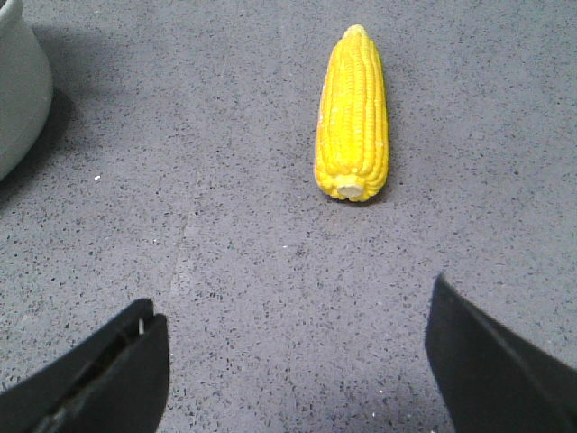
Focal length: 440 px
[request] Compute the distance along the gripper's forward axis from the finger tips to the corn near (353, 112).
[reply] The remaining forward travel before the fingers are even with the corn near (353, 112) is 21.7 cm.
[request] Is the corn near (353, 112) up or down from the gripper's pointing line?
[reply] In the gripper's own frame, pointing straight at the corn near (353, 112) requires the gripper to move up.
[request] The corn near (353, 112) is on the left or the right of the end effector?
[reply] To line up with the corn near (353, 112), the gripper must shift right.
